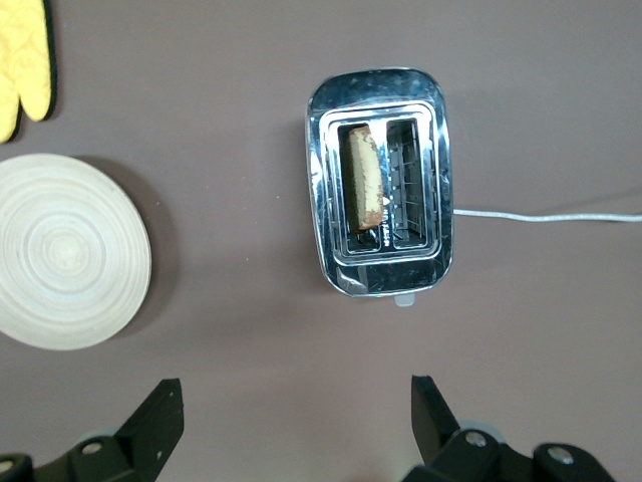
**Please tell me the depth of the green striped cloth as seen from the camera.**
I'd need a view that shows the green striped cloth, and this one doesn't.

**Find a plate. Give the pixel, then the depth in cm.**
(x=68, y=251), 61.4cm

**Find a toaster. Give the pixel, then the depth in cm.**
(x=380, y=181), 38.3cm

